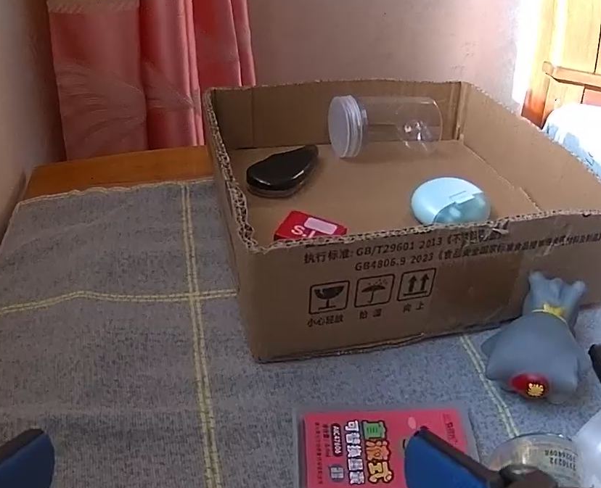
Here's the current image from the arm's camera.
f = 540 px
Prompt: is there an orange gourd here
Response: nope

Prompt: Locate the cardboard box with one point. If it isn't there, say "none".
Response: (417, 284)

